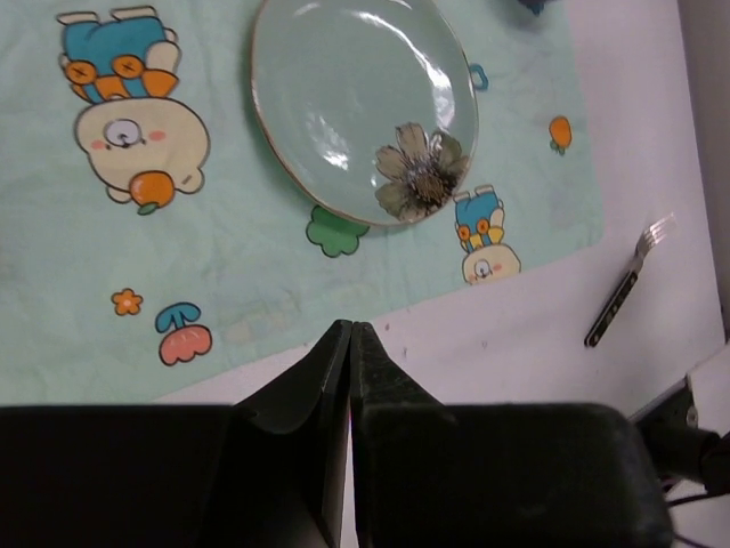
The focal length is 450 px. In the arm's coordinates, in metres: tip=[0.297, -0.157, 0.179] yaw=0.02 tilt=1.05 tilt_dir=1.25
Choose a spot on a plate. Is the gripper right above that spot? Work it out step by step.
Plate: at (363, 90)
Where the gripper would land: (234, 321)
Offset right in the picture ≈ 0.094 m
Offset up in the picture ≈ 0.176 m
Picture right, in the arm's axes = (cos(yaw), sin(yaw)) = (cos(0.02), sin(0.02)) = (1.000, 0.020)
Picture up, in the arm's axes = (-sin(yaw), cos(yaw)) = (-0.020, 1.000)
Move = offset right · picture right + offset up · picture up = 0.094 · (1.000, 0.020) + 0.176 · (-0.020, 1.000) = (0.090, 0.178) m
Goal = tip + move = (0.297, -0.157) + (0.090, 0.178) = (0.387, 0.021) m
Distance to move = √(0.090² + 0.178²) = 0.199 m
Lined up (within 0.02 m)? 0.199 ≥ 0.02, so no
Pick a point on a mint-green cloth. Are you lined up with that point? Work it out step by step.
Mint-green cloth: at (242, 271)
Where the gripper would land: (234, 321)
Offset right in the picture ≈ 0.005 m
Offset up in the picture ≈ 0.034 m
Picture right, in the arm's axes = (cos(yaw), sin(yaw)) = (cos(0.02), sin(0.02)) = (1.000, 0.020)
Picture up, in the arm's axes = (-sin(yaw), cos(yaw)) = (-0.020, 1.000)
Move = offset right · picture right + offset up · picture up = 0.005 · (1.000, 0.020) + 0.034 · (-0.020, 1.000) = (0.004, 0.034) m
Goal = tip + move = (0.297, -0.157) + (0.004, 0.034) = (0.301, -0.123) m
Distance to move = √(0.004² + 0.034²) = 0.034 m
Lined up (within 0.02 m)? 0.034 ≥ 0.02, so no
